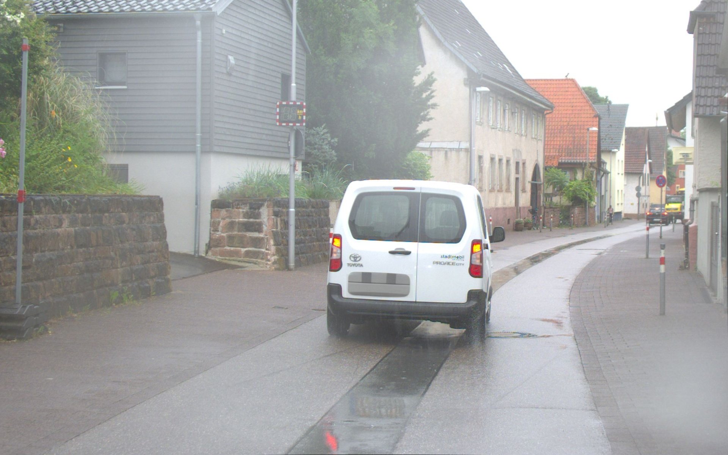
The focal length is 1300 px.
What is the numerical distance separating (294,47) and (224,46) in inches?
190

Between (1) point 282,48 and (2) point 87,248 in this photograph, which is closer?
(2) point 87,248

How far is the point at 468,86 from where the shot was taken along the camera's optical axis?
55878 millimetres

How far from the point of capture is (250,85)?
2790 centimetres

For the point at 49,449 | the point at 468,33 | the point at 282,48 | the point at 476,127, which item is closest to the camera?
the point at 49,449

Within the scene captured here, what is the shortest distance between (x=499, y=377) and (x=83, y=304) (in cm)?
602

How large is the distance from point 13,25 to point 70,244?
105 inches

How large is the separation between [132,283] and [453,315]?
215 inches

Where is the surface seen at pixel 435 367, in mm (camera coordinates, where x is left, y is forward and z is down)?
(-787, 13765, 1520)

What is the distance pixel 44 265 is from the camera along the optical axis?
572 inches

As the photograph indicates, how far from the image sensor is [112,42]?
26974 mm

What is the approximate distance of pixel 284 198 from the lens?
26.2 m

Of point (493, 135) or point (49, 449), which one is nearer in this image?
point (49, 449)

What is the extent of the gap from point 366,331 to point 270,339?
1175 mm

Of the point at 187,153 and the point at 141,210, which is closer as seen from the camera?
the point at 141,210

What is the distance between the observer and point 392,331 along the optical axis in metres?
13.7

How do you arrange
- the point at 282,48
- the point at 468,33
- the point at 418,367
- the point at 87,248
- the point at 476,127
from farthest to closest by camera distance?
1. the point at 468,33
2. the point at 476,127
3. the point at 282,48
4. the point at 87,248
5. the point at 418,367

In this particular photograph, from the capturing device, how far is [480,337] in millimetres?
13692

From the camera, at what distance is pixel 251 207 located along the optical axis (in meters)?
26.4

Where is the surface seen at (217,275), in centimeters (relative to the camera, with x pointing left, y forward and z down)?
(263, 2364, 94)

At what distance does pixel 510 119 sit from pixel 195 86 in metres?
37.6

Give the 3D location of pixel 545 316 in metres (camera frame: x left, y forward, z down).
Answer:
(-2.58, 18.30, 1.31)

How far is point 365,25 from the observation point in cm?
3466
